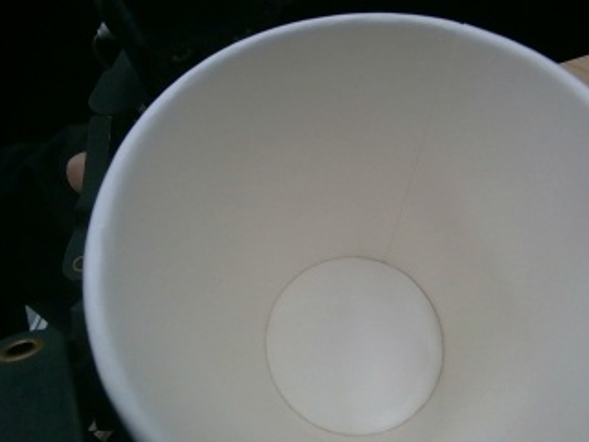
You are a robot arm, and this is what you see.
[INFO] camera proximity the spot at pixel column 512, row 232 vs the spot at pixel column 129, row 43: The spot at pixel column 512, row 232
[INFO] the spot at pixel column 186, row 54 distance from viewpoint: 0.129 meters
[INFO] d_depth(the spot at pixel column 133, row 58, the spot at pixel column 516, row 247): 0.048 meters
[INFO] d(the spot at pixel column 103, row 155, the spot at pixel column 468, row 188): 0.107 meters
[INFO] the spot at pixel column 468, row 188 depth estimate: 0.084 meters
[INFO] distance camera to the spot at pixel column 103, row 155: 0.129 meters
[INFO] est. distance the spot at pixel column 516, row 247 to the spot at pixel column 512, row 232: 0.003 meters
